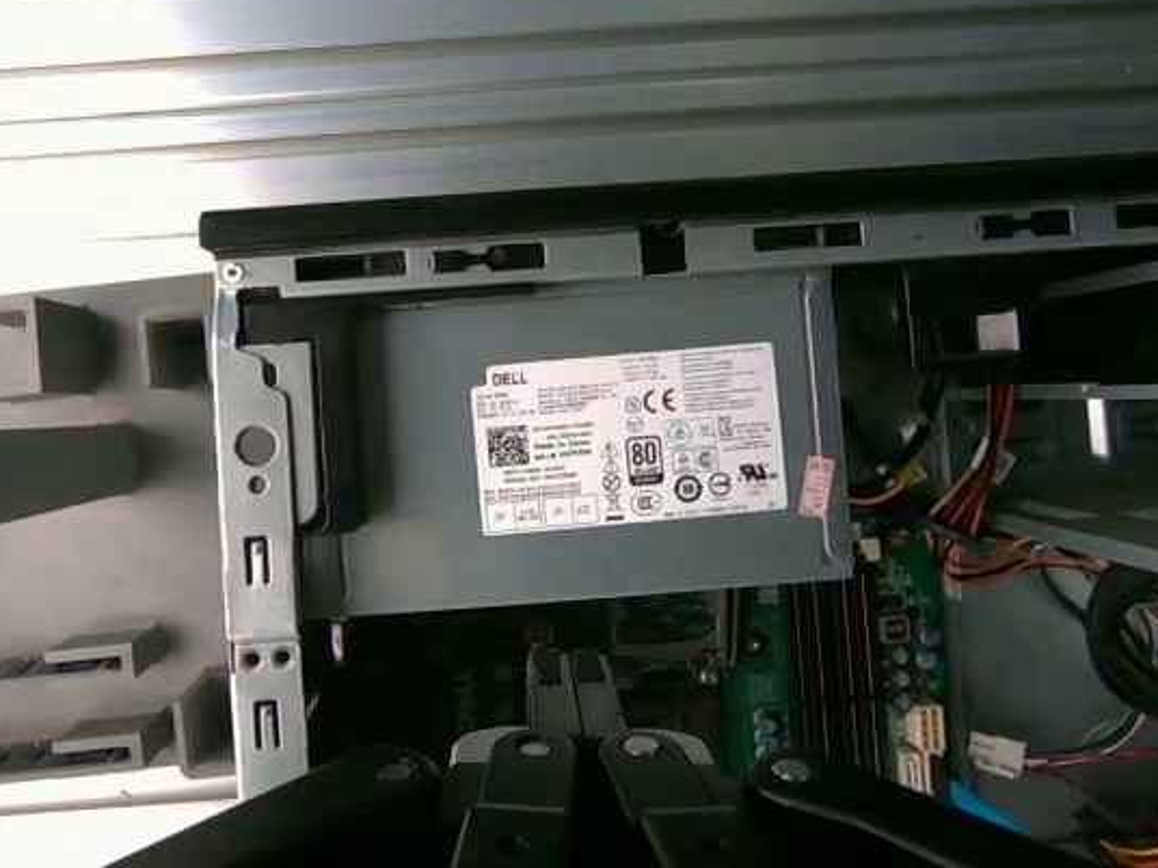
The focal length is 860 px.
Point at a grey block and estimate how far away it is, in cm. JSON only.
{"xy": [63, 361], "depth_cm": 34.5}
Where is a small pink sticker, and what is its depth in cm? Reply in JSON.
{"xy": [817, 489], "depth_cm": 21.6}
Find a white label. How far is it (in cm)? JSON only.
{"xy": [634, 437], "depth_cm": 21.6}
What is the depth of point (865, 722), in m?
0.348
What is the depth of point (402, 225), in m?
0.207
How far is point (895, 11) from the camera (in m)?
0.385
